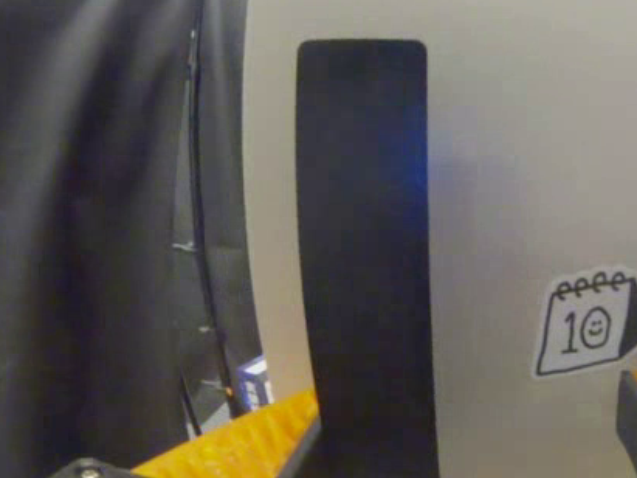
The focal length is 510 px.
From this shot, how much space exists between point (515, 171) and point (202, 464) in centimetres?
12.1

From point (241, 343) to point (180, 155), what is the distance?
43.2 centimetres

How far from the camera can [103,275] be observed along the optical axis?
2.929ft

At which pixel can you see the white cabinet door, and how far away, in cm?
[603, 151], 12.6 cm

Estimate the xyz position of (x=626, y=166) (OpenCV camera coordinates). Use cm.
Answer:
(8.8, -2.3, 12.6)

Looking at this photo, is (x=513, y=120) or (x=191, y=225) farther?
(x=191, y=225)

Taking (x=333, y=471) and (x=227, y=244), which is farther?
(x=227, y=244)

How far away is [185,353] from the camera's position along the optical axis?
1063 millimetres

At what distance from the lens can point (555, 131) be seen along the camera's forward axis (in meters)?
0.127

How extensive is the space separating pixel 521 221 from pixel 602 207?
0.025m

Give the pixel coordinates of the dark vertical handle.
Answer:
(364, 259)

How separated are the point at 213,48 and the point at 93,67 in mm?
247

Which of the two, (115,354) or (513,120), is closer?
(513,120)

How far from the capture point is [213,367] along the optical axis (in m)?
1.045

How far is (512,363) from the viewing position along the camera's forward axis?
143 millimetres

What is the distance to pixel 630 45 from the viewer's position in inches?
4.63

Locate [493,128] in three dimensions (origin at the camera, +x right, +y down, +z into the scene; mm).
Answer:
(47, -35, 130)

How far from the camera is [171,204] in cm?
98.1

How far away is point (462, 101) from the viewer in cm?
13.0
